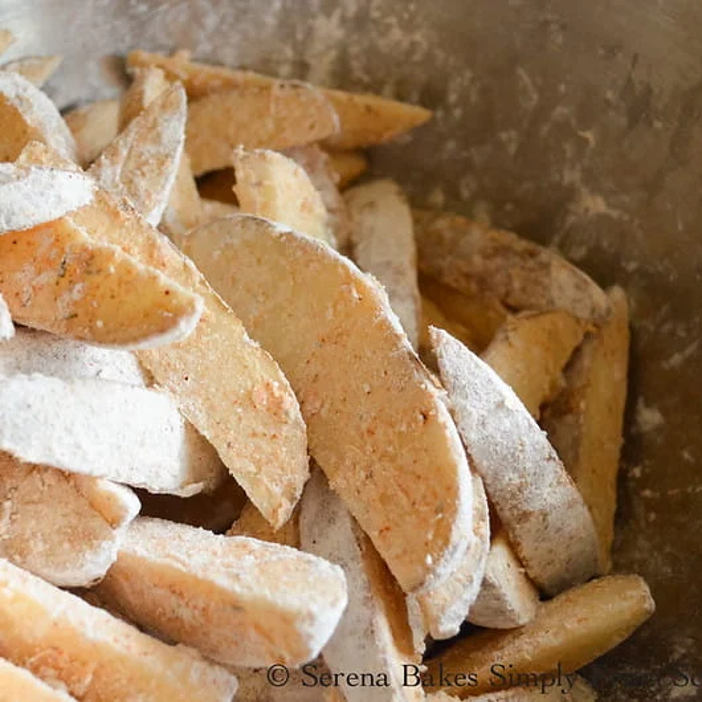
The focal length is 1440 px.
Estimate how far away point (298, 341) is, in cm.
32.4
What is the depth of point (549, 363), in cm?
37.5
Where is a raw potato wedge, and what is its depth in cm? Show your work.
Location: (350, 390)
Edges: (241, 215), (456, 564)
Size in pixels = √((456 − 241)² + (564 − 215)²) = 410 px
Actual size ≈ 9.0 cm
Distance = focal length × actual size ÷ size in pixels = 1440 × 9.0 ÷ 410 = 31.6 cm
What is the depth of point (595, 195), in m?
0.399
